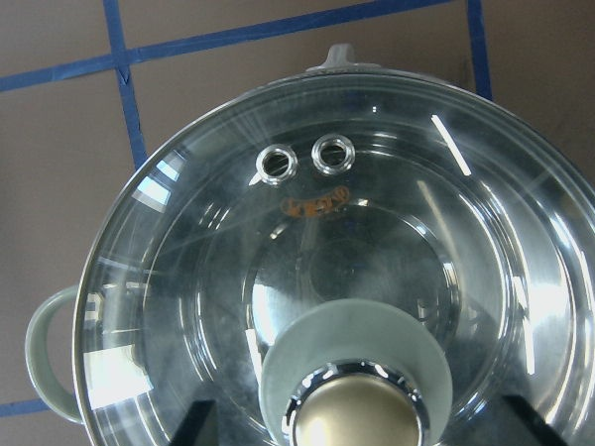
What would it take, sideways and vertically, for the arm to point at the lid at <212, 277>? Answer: 7.2 centimeters left and 2.8 centimeters up
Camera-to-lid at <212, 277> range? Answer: 25.6 centimeters
